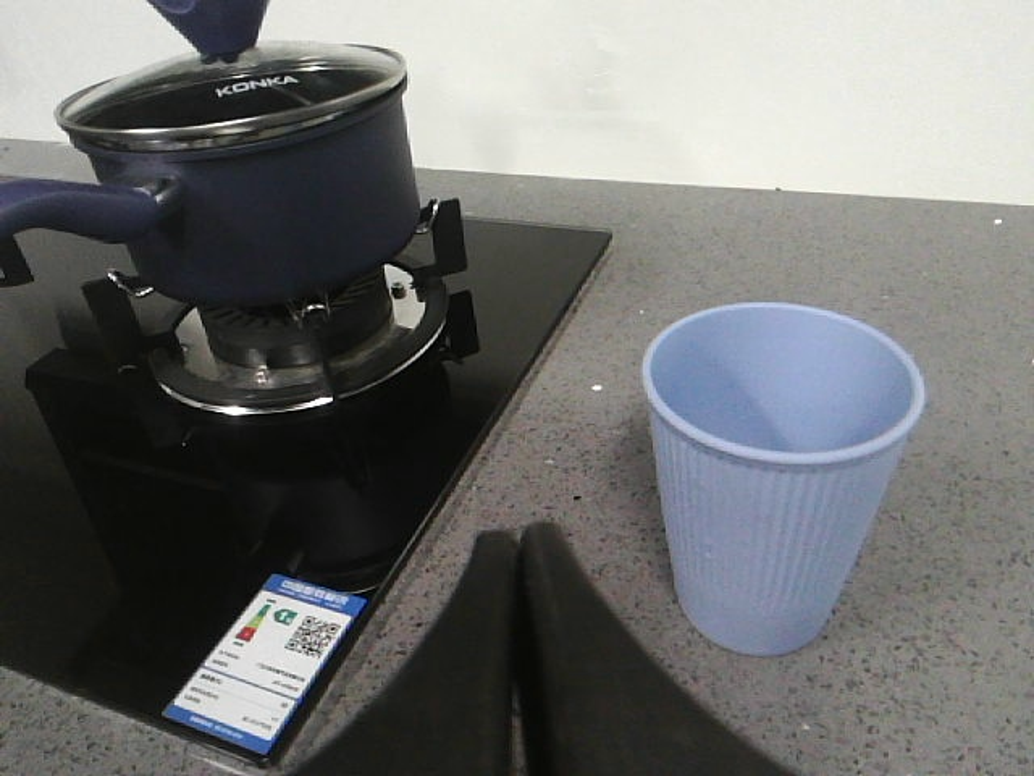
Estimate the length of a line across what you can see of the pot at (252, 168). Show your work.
Physical span ≈ 12.9 cm
Edges: (210, 54), (210, 303)
Span in pixels = 303 − 54 = 249 px
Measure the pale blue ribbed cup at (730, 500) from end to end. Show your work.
Physical span ≈ 11.8 cm
Edges: (683, 609), (816, 309)
Span in pixels = √((816 − 683)² + (609 − 309)²) = 328 px
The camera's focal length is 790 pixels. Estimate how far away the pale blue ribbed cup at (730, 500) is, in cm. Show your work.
Depth = focal length × physical span / span in pixels = 790 × 11.8 / 328 = 28.4 cm
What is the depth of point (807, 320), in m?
0.27
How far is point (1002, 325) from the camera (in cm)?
44.2
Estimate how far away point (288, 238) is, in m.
0.38
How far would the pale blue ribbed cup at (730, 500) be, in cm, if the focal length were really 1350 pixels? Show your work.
Depth = focal length × physical span / span in pixels = 1350 × 11.8 / 328 = 48.6 cm
